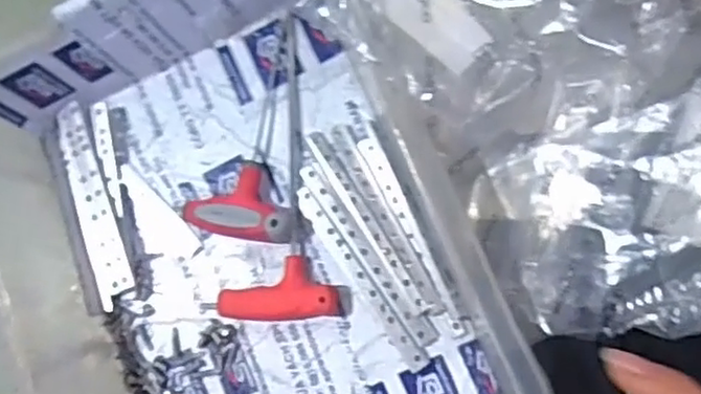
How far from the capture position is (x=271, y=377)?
1.458ft

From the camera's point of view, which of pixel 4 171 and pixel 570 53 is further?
pixel 4 171

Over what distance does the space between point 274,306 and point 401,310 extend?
7.7 centimetres

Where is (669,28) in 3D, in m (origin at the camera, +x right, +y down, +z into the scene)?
(0.157, -0.083, 0.347)

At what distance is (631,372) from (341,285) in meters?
0.234

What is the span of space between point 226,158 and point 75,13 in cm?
12.7

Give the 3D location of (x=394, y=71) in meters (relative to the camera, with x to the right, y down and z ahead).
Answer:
(0.024, -0.066, 0.372)

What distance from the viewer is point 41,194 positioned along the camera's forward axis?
0.464 metres

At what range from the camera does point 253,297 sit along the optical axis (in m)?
0.439

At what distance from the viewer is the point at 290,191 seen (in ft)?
1.480

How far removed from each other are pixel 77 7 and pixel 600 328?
335 millimetres

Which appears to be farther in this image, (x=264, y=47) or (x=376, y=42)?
(x=264, y=47)

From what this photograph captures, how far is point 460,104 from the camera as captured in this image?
0.385 m

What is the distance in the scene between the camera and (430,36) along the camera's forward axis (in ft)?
1.256

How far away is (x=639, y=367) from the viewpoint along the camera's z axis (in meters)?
0.226

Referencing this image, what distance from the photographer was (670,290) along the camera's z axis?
13.65 inches

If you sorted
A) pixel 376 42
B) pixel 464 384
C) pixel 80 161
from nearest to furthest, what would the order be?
pixel 376 42
pixel 464 384
pixel 80 161

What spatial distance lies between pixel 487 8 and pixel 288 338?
0.761 feet

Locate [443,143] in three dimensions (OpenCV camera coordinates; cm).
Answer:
(5.5, -3.2, 41.8)

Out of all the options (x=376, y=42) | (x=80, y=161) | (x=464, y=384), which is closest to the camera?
(x=376, y=42)

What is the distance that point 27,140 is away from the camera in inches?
18.42

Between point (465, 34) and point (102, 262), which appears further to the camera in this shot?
point (102, 262)

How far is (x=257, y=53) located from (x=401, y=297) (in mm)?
183
